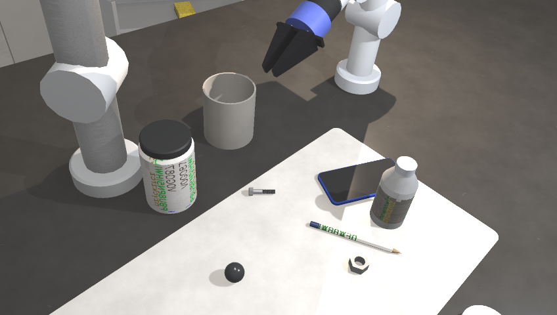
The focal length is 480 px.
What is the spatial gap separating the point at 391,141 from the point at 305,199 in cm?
23.5

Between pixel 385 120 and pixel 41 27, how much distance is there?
1.939 meters

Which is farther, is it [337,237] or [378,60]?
[378,60]

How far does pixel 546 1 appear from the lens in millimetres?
1433

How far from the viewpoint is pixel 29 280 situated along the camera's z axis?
2.112ft

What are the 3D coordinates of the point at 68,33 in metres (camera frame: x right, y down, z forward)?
(-0.253, -0.150, 0.573)

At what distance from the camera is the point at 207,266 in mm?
682

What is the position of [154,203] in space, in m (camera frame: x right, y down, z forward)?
(-0.189, 0.070, 0.726)

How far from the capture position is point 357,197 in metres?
0.791

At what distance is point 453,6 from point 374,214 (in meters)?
0.866

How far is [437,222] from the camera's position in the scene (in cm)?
77.8

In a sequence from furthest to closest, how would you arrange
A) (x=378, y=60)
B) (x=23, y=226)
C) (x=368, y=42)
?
(x=378, y=60) > (x=368, y=42) > (x=23, y=226)

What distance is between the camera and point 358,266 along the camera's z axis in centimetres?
68.8

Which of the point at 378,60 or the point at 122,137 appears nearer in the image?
the point at 122,137

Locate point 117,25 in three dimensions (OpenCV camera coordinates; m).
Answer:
(-0.530, -0.433, 1.563)

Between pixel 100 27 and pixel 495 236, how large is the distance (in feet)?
2.186

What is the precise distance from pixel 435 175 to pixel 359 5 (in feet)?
1.147

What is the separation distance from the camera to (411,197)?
0.713m

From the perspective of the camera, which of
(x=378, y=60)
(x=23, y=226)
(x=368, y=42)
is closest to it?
(x=23, y=226)

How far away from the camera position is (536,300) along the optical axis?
0.690 metres

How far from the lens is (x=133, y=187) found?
2.520ft

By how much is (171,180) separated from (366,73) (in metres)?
0.506
